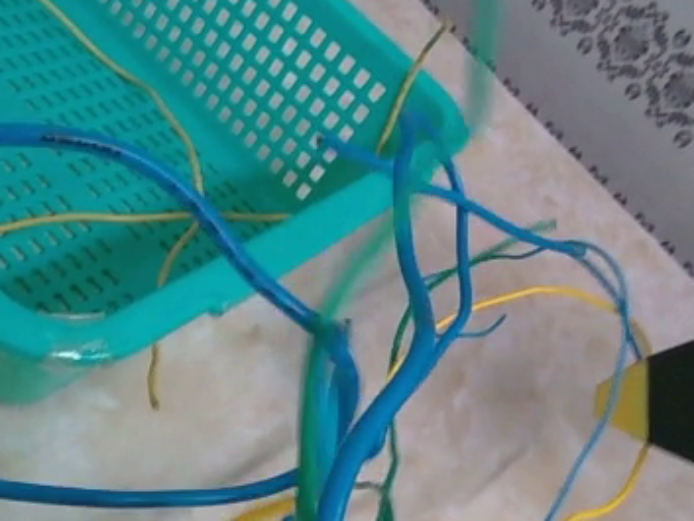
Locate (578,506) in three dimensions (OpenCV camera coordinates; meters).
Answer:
(0.120, 0.127, 0.399)

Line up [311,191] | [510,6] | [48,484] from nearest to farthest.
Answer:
[48,484] → [311,191] → [510,6]

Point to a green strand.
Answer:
(315,423)

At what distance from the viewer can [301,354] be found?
376mm

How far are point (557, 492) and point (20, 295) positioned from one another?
0.915ft

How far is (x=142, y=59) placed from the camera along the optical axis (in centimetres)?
44.8

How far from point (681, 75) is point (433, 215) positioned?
0.295 m

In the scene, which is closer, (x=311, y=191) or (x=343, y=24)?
(x=343, y=24)

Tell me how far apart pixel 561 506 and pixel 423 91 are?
8.64 inches

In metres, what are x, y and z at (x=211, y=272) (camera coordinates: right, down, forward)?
(-0.042, 0.004, 0.239)

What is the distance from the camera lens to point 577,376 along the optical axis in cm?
46.7

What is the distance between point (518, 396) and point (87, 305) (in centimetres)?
23.7

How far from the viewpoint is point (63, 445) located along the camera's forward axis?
29.1 cm

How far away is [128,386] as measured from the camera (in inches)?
12.65

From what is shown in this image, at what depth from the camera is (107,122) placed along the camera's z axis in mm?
409

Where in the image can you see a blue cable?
(372, 443)

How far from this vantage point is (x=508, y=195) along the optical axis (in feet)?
1.843

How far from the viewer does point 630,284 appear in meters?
0.563

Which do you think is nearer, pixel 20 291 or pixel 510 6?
pixel 20 291
